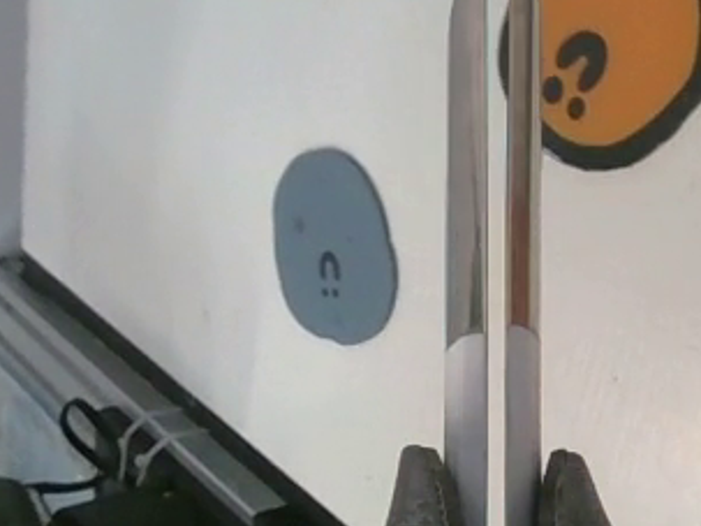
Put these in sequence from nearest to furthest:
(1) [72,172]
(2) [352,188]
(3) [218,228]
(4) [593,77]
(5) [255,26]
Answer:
(4) [593,77] → (2) [352,188] → (5) [255,26] → (3) [218,228] → (1) [72,172]

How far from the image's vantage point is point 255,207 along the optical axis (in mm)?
497

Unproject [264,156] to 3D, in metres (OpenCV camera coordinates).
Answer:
(-0.037, -0.049, 0.485)

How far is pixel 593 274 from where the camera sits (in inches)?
13.19

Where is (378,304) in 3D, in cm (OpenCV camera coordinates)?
(1.3, 1.8, 42.7)

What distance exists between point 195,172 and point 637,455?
0.295m

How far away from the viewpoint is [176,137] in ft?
1.797

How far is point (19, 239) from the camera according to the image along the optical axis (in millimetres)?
769

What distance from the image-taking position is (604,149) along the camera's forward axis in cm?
32.7

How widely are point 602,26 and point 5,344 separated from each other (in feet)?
1.846

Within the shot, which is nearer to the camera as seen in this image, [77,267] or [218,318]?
[218,318]

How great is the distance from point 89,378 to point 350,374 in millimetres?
259

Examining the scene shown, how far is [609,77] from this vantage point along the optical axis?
0.324 m

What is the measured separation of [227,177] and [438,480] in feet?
1.321

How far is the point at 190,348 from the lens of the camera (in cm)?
56.0

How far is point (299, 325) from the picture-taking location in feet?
1.555

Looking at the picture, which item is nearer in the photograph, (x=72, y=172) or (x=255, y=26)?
(x=255, y=26)

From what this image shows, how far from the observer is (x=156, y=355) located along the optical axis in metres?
0.592

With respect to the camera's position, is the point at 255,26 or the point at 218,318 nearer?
the point at 255,26

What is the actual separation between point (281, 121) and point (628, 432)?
0.741ft

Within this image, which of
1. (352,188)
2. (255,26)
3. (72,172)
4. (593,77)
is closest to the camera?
(593,77)

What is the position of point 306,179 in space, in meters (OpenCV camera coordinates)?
(-0.017, -0.036, 0.461)

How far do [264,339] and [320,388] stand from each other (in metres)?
0.046
